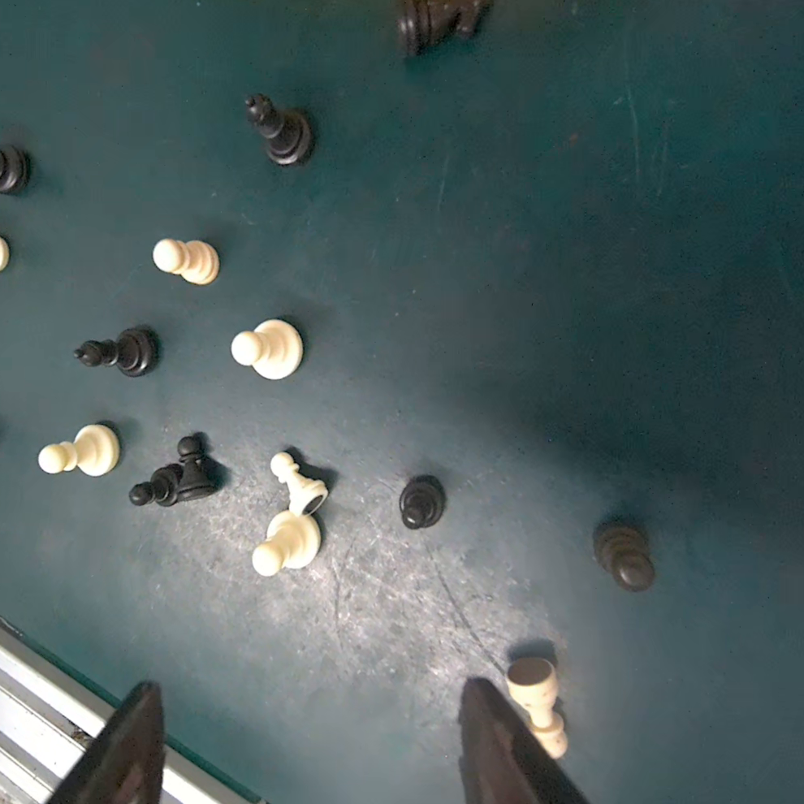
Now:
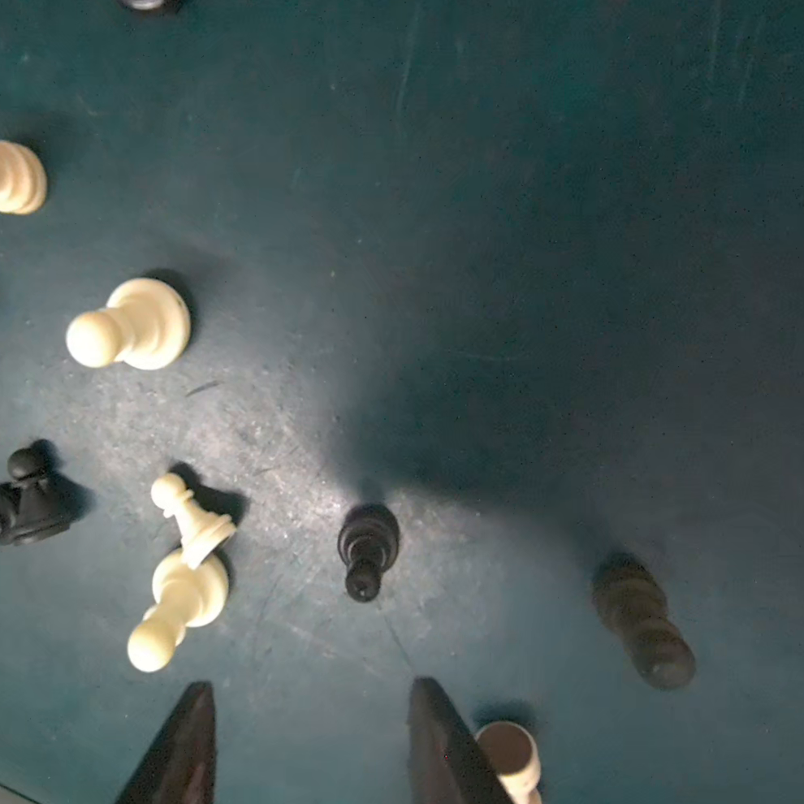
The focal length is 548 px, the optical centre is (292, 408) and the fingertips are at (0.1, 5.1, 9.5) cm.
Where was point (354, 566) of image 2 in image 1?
[410, 515]
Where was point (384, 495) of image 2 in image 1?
[433, 469]
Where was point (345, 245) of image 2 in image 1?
[405, 295]
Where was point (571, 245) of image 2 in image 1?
[555, 289]
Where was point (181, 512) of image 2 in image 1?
[290, 477]
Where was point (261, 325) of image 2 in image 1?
[348, 350]
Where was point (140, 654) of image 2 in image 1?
[261, 561]
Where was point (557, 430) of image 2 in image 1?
[556, 417]
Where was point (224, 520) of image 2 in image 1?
[319, 483]
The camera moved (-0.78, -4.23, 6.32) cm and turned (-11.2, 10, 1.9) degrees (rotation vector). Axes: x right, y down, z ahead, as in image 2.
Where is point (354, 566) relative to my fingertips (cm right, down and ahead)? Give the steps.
Same point in image 1: (410, 515)
Lens distortion: small
Corrected for the turn = (410, 515) rotated by (11.2, -10, -1.9) degrees = (313, 403)
Parallax in y = 403 − 566 = -163 px
Pixels from centre = 403 − 408 = -5 px
Depth = (focal length × move down − pixels from centre × move ahead) ÷ parallax = (548 × (-4.23) − (-5) × 6.32) ÷ (-163) = (-2318.04 − (-31.6)) ÷ (-163) = -2286.44 ÷ (-163) = 14.0 cm
Right of the camera ≈ 1.6 cm
Down from the camera ≈ 3.8 cm
Offset = (right, down, depth) − fingertips = (1.6, 3.8, 14.0) − (0.1, 5.1, 9.5) = (1.5, -1.3, 4.5) cm
Between the fingers? no
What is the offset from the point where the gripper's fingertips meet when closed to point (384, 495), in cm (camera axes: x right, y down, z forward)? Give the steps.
Same point in image 1: (433, 469)
Lens distortion: small
Corrected for the turn = (433, 469) rotated by (11.2, -10, -1.9) degrees = (334, 358)
Parallax in y = 358 − 495 = -137 px
Pixels from centre = 358 − 408 = -50 px
Depth = (focal length × move down − pixels from centre × move ahead) ÷ parallax = (548 × (-4.23) − (-50) × 6.32) ÷ (-137) = (-2318.04 − (-316)) ÷ (-137) = -2002.04 ÷ (-137) = 14.6 cm
Right of the camera = (x − centre x) × depth ÷ focal length = (384 − 292) × 14.6 ÷ 548 = 2.5 cm
Down from the camera = (y − centre y) × depth ÷ focal length = (495 − 408) × 14.6 ÷ 548 = 2.3 cm
Offset = (right, down, depth) − fingertips = (2.5, 2.3, 14.6) − (0.1, 5.1, 9.5) = (2.4, -2.8, 5.1) cm
Between the fingers? no
